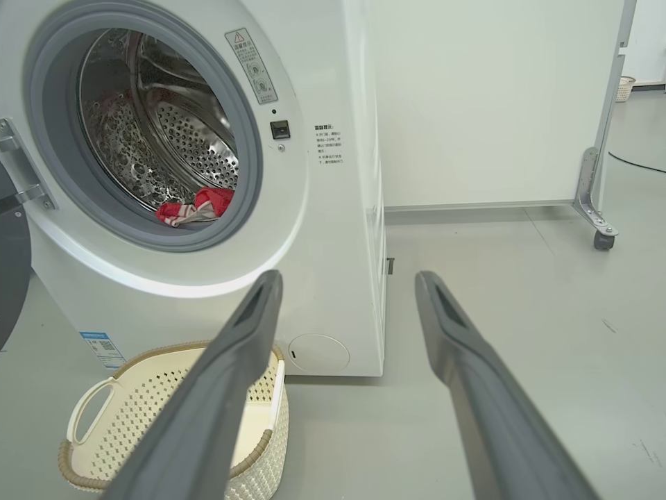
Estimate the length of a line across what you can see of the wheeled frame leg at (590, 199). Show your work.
Physical span ≈ 23.4 cm
Edge pixels: (581, 161), (602, 249)
Span in the image = √((602 - 581)² + (249 - 161)²) = 90 px
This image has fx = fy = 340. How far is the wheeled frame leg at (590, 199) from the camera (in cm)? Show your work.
Distance from the camera = focal length · physical span / span in the image = 340 · 23.4 / 90 = 88.4 cm
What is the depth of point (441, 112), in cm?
84.6
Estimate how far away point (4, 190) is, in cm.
41.9
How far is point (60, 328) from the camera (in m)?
0.834
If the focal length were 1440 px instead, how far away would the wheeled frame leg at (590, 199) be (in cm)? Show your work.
Distance from the camera = focal length · physical span / span in the image = 1440 · 23.4 / 90 = 374.4 cm
